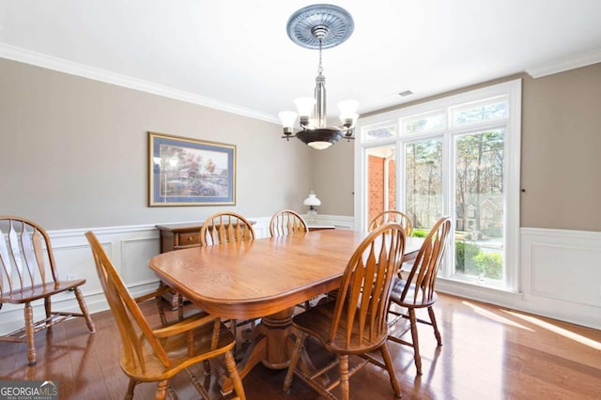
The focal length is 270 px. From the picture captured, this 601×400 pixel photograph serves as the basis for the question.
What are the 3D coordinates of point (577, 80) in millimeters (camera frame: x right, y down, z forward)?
(2591, -1118, 2561)

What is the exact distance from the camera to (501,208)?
303 cm

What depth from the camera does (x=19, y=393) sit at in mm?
1627

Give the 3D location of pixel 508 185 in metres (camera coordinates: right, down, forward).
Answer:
(2.22, -0.16, 2.93)

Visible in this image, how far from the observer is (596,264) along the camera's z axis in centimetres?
248

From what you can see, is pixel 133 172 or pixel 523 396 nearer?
pixel 523 396

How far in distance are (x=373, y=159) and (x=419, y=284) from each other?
2703mm

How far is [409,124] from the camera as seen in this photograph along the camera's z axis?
375 cm

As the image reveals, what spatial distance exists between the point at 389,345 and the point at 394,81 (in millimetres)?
2622

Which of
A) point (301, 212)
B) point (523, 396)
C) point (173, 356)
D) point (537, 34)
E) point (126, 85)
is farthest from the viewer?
point (301, 212)

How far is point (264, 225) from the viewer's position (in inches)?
165

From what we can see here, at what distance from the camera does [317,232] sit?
2.93 metres

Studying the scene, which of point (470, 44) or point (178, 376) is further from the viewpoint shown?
point (470, 44)

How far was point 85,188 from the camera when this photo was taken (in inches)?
107

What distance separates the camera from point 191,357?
3.88 feet

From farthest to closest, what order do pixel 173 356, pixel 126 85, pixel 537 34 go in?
1. pixel 126 85
2. pixel 537 34
3. pixel 173 356

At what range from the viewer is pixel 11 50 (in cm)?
235

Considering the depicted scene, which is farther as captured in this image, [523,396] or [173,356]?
[523,396]

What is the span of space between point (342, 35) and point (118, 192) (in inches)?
106

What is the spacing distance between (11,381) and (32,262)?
0.96m

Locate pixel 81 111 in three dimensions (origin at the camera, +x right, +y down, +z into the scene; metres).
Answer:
(-2.16, -0.87, 2.70)

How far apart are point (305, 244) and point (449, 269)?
2176mm

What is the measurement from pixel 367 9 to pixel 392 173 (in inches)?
96.8
